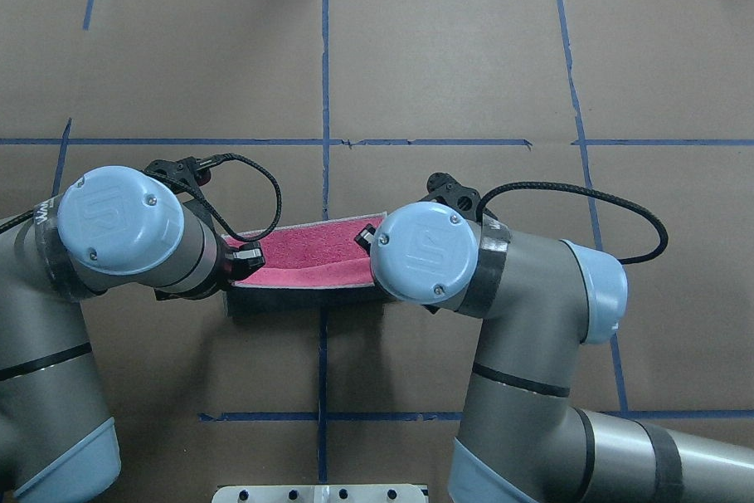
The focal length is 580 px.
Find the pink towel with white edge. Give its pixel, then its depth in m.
(327, 253), 0.827 m
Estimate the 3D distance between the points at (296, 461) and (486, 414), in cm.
38.1
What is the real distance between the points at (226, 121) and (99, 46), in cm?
25.9
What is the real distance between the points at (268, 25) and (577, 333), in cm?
73.5
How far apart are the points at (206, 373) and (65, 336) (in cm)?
36.2
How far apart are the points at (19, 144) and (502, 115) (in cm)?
75.3
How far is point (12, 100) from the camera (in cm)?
92.4
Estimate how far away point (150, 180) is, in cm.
41.6
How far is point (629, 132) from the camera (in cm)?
90.5
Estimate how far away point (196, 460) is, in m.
0.736
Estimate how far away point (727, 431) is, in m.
0.757
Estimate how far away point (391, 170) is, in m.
0.886
